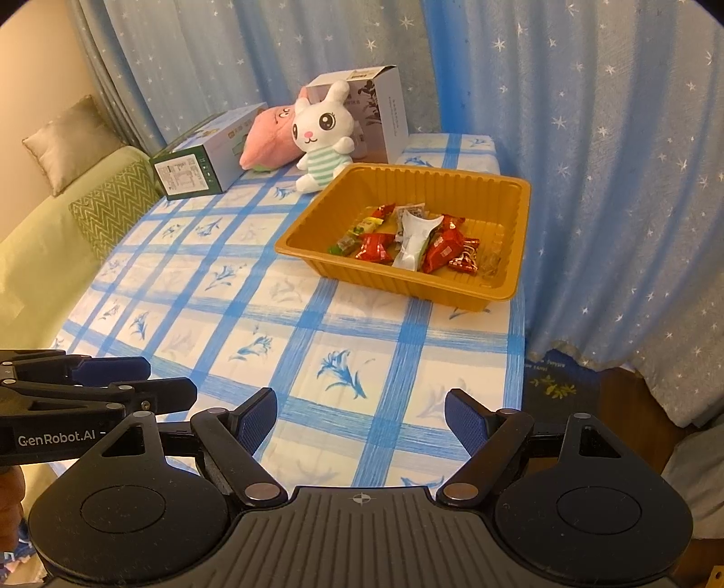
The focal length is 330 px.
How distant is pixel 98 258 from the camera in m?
1.189

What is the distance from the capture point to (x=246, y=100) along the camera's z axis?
860 millimetres

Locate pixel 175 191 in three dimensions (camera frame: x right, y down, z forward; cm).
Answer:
(-45.5, -30.0, 70.7)

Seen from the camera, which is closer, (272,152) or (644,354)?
(272,152)

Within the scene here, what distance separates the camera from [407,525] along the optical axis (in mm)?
49

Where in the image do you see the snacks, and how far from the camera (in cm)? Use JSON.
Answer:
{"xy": [412, 239], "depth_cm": 40.6}

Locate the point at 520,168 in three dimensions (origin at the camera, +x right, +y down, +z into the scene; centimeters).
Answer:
(35.6, -32.3, 65.0)

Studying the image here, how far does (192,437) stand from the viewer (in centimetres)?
8.0

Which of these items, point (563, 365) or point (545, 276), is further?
point (563, 365)

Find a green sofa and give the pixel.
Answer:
(45, 253)

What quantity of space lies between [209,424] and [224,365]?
33.0 cm

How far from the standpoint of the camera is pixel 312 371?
1.176ft

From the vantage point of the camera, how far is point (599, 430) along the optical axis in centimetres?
7.0

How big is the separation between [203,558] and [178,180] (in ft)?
2.737

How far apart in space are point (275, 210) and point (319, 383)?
364 millimetres

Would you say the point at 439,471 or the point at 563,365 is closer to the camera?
the point at 439,471

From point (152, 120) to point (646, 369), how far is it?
229.3 centimetres

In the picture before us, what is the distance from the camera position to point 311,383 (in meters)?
0.349

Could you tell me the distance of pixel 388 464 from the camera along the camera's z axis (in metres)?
0.279
